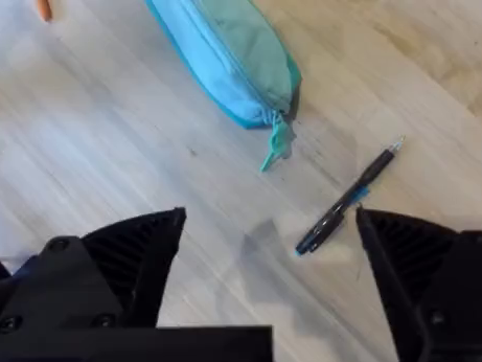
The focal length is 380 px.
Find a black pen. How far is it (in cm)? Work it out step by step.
Position in the image: (327, 224)
Opposite edges: (299, 255), (403, 142)
Size in pixels = √((403 − 299)² + (255 − 142)²) = 154 px
Real size ≈ 14.5 cm
Distance from the camera = focal length × real size ÷ size in pixels = 380 × 14.5 ÷ 154 = 35.8 cm
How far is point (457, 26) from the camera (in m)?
0.359
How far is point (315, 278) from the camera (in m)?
0.367
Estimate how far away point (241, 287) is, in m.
0.378
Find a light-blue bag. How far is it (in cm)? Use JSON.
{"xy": [227, 43], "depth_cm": 29.3}
